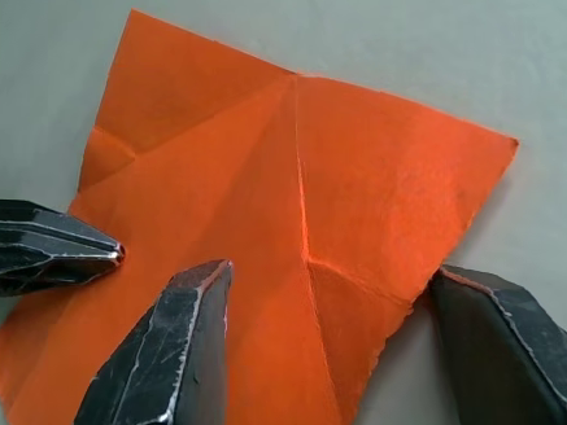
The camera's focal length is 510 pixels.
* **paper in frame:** True.
